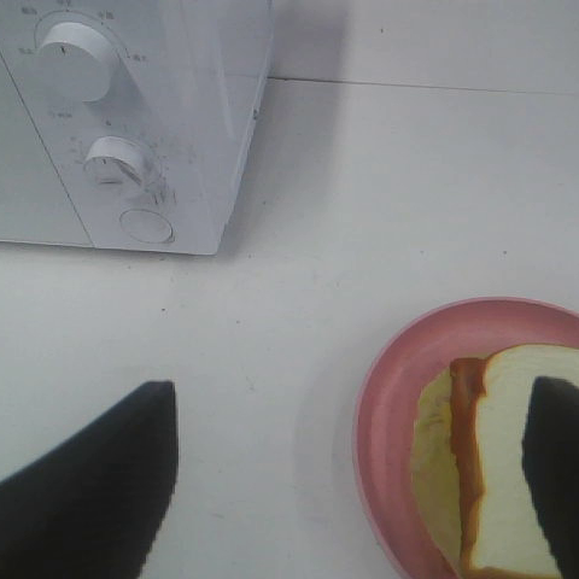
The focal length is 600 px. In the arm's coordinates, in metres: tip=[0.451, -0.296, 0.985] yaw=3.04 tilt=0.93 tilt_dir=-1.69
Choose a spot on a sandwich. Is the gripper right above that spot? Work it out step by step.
Sandwich: pixel (503, 445)
Going straight down, the gripper lands at: (327, 570)
Offset right in the image ≈ 0.093 m
Offset up in the image ≈ 0.055 m
Image right, in the arm's axes = (cos(yaw), sin(yaw)) = (cos(3.04), sin(3.04)) = (-0.995, 0.101)
Image up, in the arm's axes = (-sin(yaw), cos(yaw)) = (-0.101, -0.995)
Move = offset right × image right + offset up × image up = 0.093 × (-0.995, 0.101) + 0.055 × (-0.101, -0.995) = (-0.098, -0.045) m
Target = tip + move = (0.451, -0.296) + (-0.098, -0.045) = (0.353, -0.341) m
Distance to move = √((-0.098)² + (-0.045)²) = 0.108 m
Lined up (within 0.02 m)? 0.108 ≥ 0.02, so no
